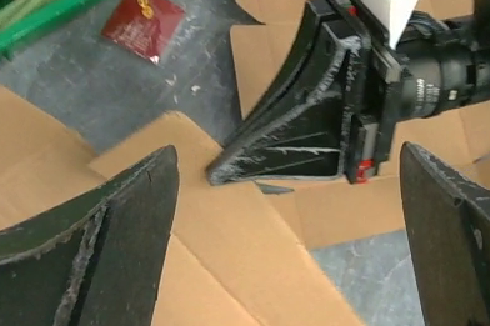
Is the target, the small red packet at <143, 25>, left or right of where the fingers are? left
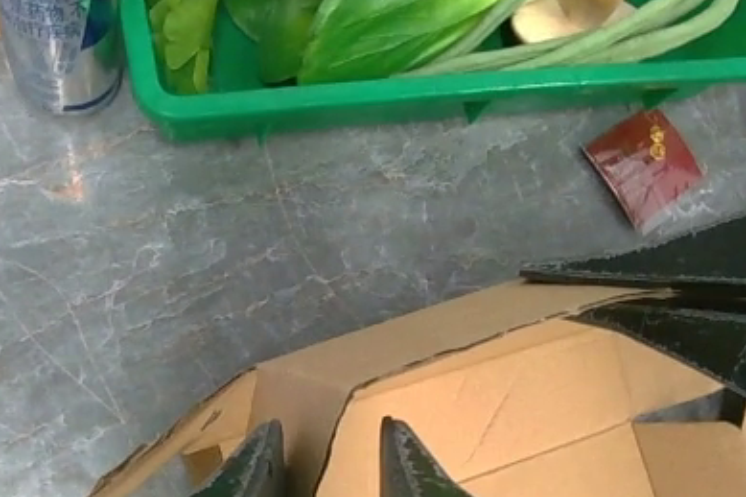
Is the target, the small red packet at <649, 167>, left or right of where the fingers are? right
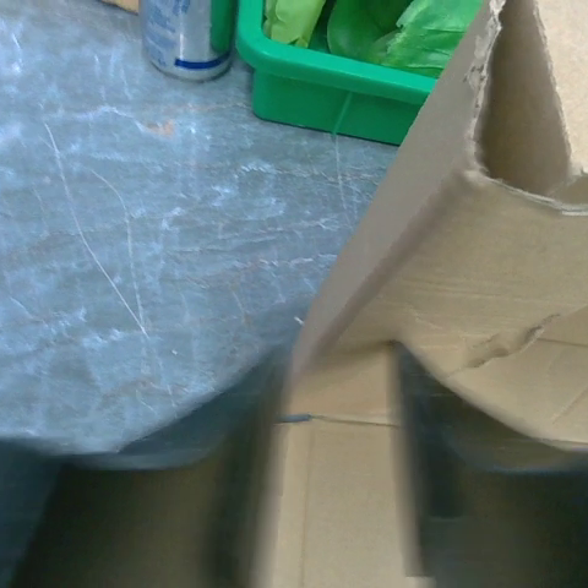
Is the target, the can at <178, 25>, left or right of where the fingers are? left
